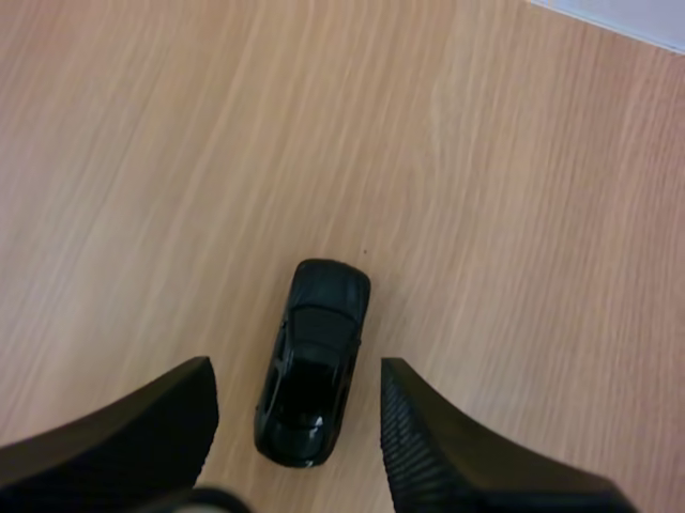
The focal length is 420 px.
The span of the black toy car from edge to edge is 2.6 centimetres.
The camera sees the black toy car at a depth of 13.0 centimetres.
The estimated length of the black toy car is 6.8 centimetres.
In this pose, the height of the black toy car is 2.7 centimetres.
